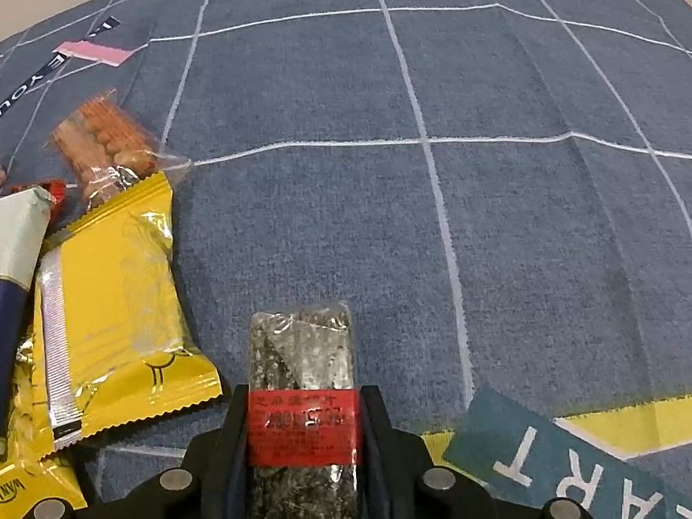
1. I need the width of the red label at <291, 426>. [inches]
Close to 0.7 inches.
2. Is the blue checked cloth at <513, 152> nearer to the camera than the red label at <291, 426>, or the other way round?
The nearer one is the red label.
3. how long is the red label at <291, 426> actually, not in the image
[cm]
I make the red label at <291, 426> about 2.6 centimeters.
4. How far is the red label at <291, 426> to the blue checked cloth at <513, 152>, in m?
Somewhere around 0.147 meters.
